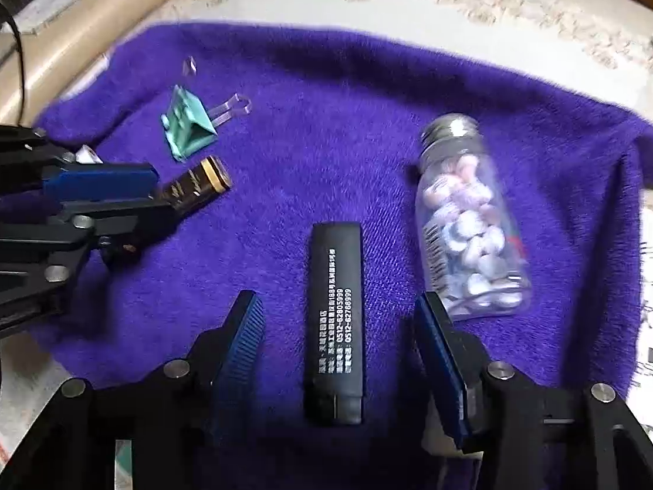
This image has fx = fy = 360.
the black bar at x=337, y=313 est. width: 0.02 m
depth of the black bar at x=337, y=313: 0.13 m
